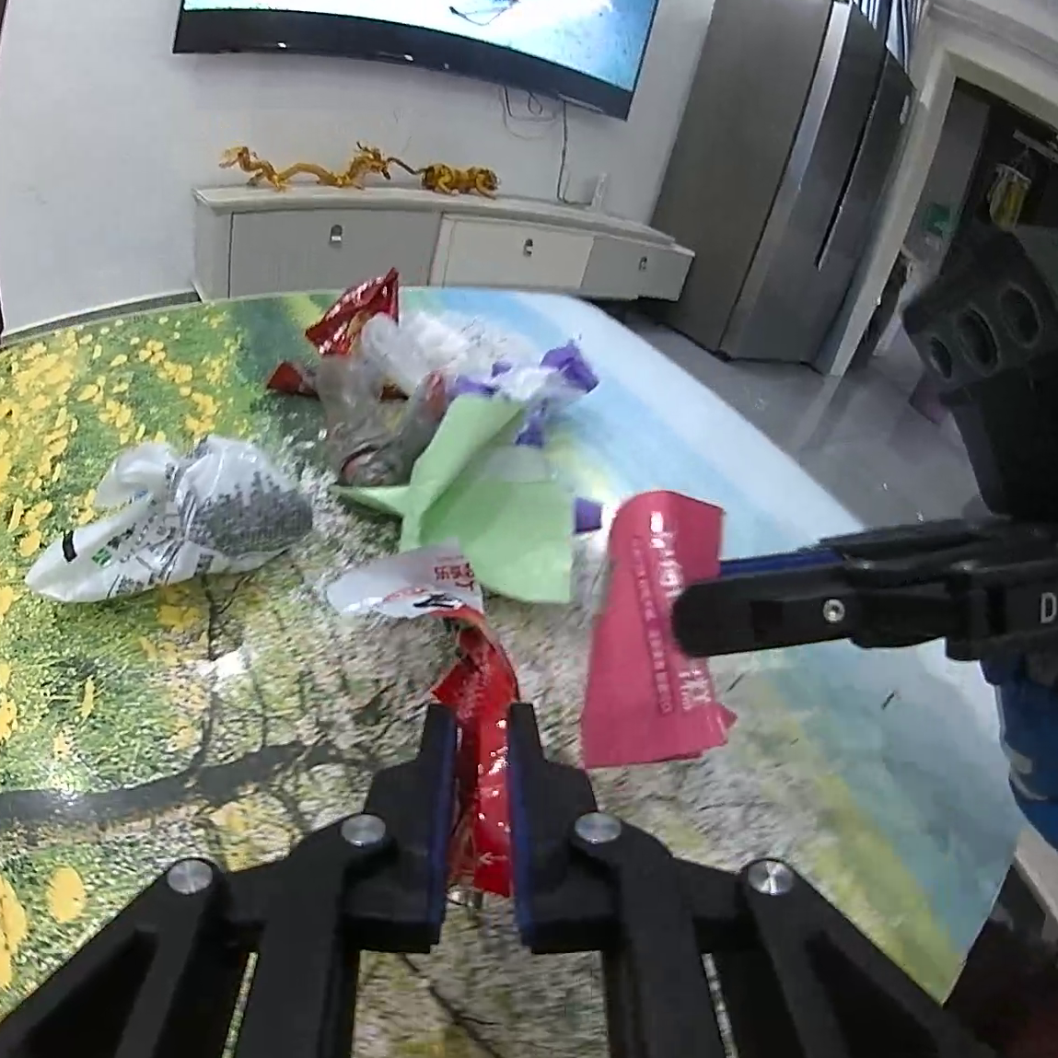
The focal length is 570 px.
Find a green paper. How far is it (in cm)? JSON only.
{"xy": [486, 494], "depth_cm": 20.1}
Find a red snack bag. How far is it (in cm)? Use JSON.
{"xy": [332, 335], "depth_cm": 29.3}
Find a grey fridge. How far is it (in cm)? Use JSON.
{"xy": [813, 198], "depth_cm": 156.3}
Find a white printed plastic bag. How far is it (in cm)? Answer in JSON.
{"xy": [215, 510], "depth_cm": 17.6}
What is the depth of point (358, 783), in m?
0.156
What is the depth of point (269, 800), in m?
0.145
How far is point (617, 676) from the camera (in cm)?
14.0
